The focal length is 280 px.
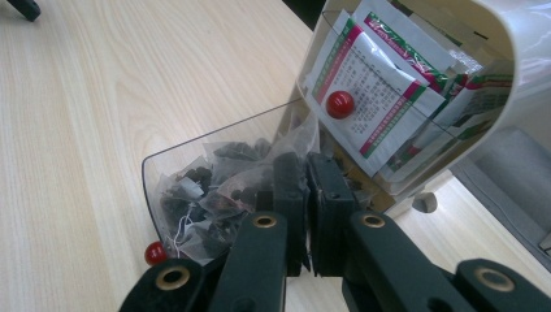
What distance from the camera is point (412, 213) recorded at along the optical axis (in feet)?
1.050

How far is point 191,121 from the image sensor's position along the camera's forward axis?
12.42 inches

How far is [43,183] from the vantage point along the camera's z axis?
0.232 m

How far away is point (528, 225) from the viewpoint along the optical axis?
138.5 centimetres

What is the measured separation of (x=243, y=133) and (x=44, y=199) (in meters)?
0.168

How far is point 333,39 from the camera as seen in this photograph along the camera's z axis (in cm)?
17.9

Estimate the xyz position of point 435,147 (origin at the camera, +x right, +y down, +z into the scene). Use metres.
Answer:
(0.089, -0.005, 0.155)

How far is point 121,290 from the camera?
0.201 meters

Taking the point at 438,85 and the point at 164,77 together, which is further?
the point at 164,77

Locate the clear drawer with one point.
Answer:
(156,169)

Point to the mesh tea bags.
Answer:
(221,189)

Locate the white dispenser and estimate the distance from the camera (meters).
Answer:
[520,59], 0.117 meters

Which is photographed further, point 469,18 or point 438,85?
point 469,18

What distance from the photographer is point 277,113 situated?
245 mm

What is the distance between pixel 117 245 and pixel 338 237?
0.671 feet

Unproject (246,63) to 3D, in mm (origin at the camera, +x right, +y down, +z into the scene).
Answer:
(-42, -134, 408)

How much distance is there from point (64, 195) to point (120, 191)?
4.1cm

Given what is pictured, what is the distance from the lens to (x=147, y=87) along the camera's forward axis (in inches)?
12.98

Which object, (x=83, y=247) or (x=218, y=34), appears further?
(x=218, y=34)

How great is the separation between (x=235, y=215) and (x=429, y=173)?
129 millimetres
